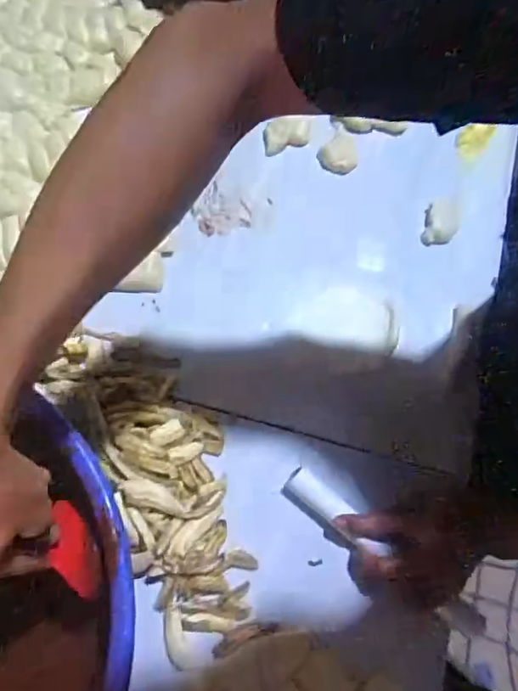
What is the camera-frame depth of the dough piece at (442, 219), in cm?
61.0
